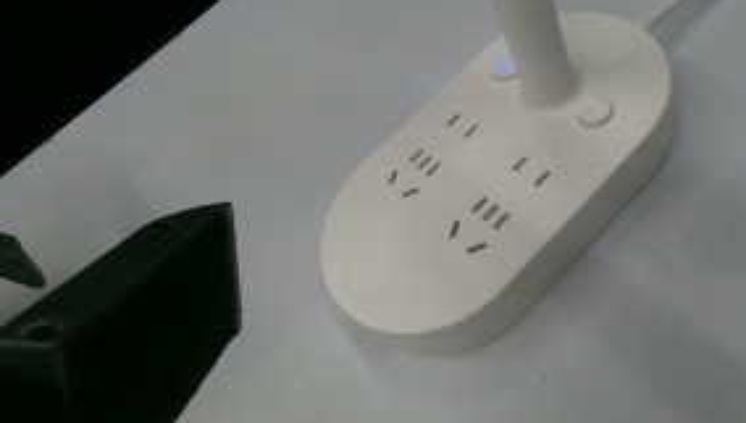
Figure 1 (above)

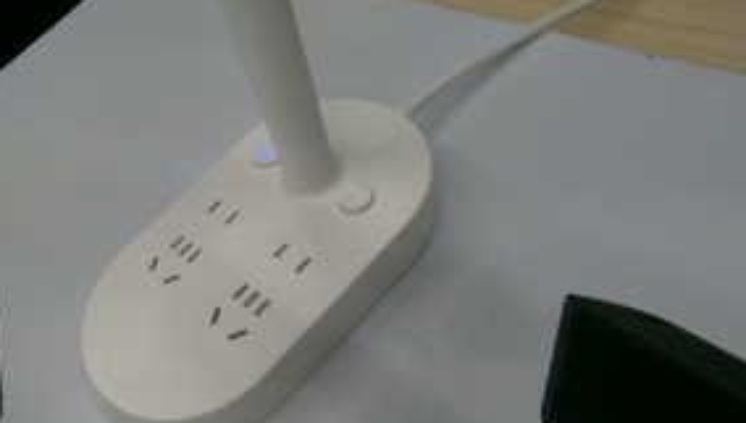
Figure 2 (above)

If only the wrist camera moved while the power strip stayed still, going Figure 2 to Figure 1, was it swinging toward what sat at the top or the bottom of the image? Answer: The bottom.
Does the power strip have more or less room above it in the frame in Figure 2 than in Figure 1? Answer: More.
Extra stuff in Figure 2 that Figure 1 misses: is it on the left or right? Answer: Right.
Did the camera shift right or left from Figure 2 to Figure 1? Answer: Left.
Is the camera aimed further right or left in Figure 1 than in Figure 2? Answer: Left.
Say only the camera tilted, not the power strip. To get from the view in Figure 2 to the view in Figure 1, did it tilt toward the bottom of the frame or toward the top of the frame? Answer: Toward the bottom of the frame.
